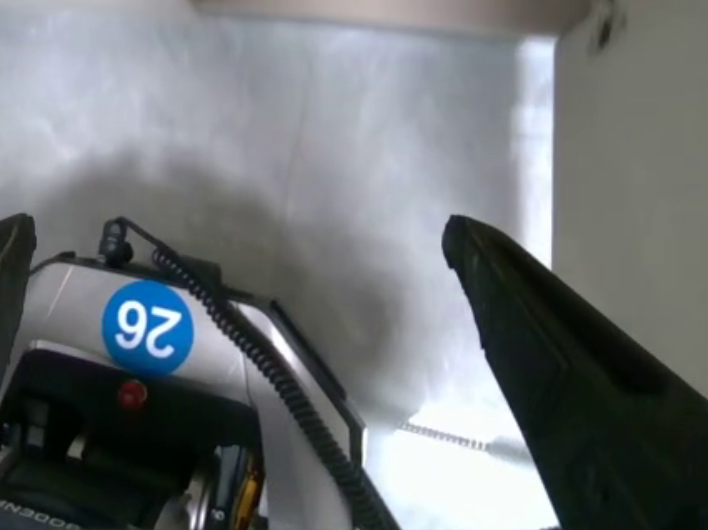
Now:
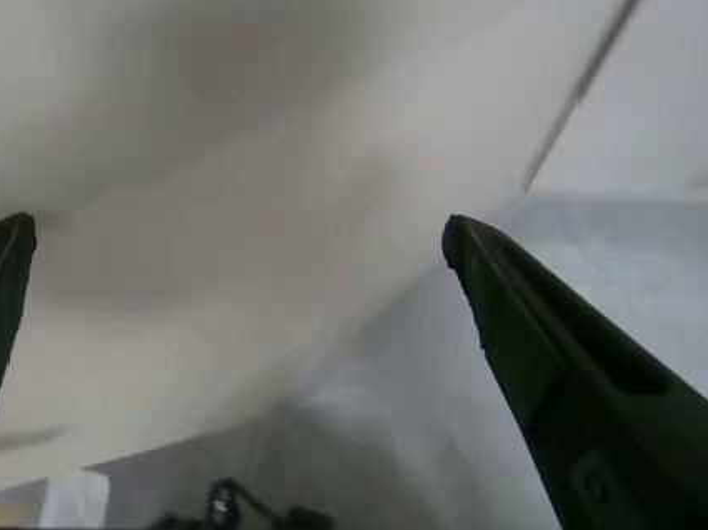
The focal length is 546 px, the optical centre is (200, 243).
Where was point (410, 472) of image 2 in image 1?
[404, 311]
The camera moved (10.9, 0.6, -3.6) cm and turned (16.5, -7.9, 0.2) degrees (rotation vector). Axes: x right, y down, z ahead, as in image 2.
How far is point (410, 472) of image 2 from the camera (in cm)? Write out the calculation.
In image 1: (404, 311)
Lens distortion: small
With the camera's turn undone = (404, 311) rotated by (-16.5, 7.9, -0.2) degrees = (519, 492)
Parallax in x = 519 - 410 = 109 px
Pixels from centre = 519 - 200 = 319 px
Depth = (focal length × move right - pixels from centre × move ahead) / parallax = (546 × 10.9 - 319 × (-3.6)) / 109 = (5951.4 - (-1148.4)) / 109 = 7099.8 / 109 = 65.1 cm
